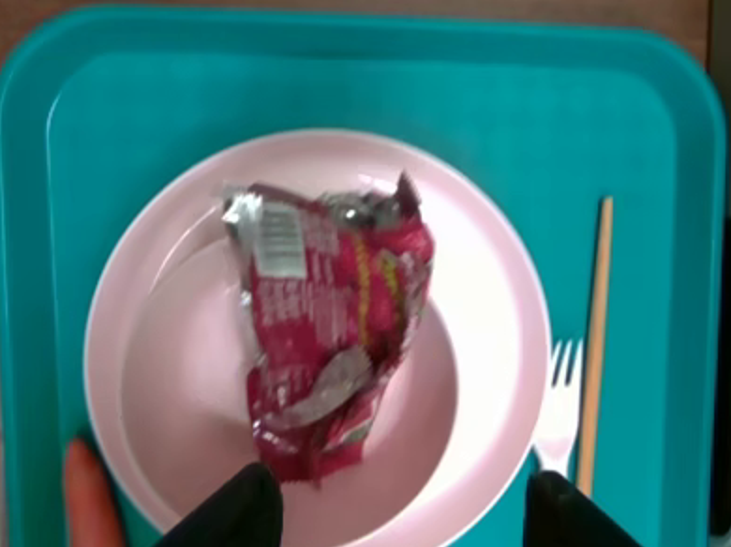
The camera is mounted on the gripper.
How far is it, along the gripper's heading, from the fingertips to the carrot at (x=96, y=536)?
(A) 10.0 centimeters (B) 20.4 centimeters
A

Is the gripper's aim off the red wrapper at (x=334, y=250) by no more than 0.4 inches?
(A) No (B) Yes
A

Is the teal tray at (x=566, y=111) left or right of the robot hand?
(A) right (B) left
A

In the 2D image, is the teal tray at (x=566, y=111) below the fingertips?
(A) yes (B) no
B

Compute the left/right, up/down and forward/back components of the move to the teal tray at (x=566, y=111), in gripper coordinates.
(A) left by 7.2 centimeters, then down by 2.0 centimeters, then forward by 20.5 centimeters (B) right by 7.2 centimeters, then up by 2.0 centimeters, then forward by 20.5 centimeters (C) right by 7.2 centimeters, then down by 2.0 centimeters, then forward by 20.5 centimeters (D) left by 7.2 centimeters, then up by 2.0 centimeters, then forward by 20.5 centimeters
B

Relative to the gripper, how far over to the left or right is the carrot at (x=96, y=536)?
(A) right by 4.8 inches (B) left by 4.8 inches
B

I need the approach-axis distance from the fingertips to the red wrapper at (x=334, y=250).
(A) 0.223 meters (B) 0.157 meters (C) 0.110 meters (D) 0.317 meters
C

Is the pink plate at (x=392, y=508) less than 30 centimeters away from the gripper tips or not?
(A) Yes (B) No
A

